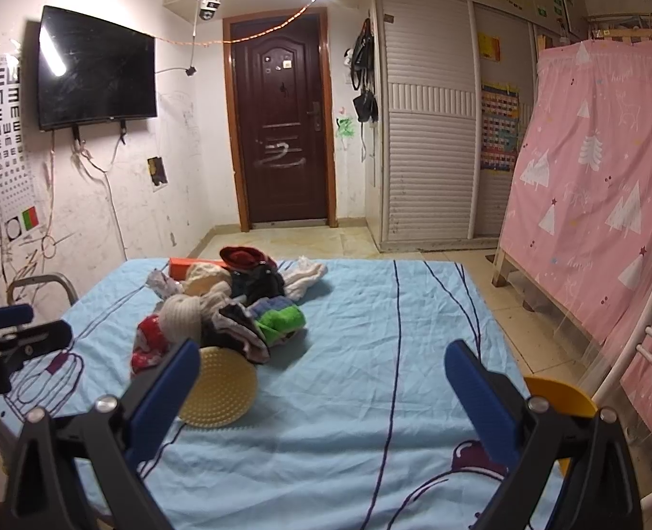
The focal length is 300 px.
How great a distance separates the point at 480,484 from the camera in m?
0.136

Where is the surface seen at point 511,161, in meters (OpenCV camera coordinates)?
(1.481, -0.818, 1.912)

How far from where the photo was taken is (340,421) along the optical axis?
0.658 feet

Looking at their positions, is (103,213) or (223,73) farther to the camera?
(223,73)

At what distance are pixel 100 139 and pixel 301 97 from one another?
1.744 meters

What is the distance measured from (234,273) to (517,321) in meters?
1.570

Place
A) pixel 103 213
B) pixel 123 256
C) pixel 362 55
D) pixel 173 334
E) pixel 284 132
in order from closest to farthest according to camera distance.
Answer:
pixel 173 334, pixel 103 213, pixel 123 256, pixel 362 55, pixel 284 132

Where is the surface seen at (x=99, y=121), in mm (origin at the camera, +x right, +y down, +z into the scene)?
(-1051, -665, 946)

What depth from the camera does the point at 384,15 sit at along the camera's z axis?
1.412 m

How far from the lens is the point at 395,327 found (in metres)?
0.300

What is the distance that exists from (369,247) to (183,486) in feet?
7.224

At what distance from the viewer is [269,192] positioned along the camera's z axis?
2619 mm

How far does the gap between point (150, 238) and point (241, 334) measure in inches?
68.04

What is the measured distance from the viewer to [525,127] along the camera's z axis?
5.839ft

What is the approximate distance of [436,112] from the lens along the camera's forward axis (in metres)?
1.730

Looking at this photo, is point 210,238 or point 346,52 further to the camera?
point 210,238

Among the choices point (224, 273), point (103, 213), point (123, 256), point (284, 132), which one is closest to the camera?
point (224, 273)

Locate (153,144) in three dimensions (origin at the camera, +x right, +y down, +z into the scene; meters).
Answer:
(-1.109, -0.775, 1.548)

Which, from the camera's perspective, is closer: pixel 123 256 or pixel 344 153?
pixel 123 256

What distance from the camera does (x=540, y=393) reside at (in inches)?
12.62

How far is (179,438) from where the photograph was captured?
17.8 cm

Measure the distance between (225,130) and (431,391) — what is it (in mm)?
2631

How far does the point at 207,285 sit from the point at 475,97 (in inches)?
86.10
